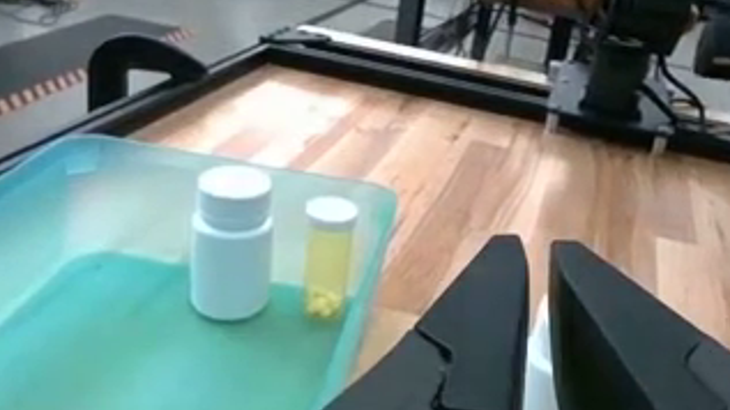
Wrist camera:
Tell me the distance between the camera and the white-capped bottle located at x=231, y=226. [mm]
365
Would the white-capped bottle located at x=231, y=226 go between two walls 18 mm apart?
No.
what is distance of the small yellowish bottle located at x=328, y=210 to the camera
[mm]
381
